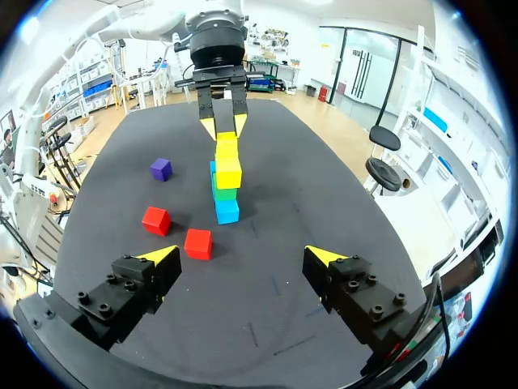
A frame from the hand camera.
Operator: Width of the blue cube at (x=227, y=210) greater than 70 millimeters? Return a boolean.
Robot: False
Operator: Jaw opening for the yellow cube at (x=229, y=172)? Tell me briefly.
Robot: That'd be about 31 millimeters.
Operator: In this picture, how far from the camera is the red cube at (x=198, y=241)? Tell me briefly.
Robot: It's 198 millimeters away.
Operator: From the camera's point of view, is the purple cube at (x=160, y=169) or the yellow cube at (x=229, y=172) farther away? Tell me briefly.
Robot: The purple cube is further.
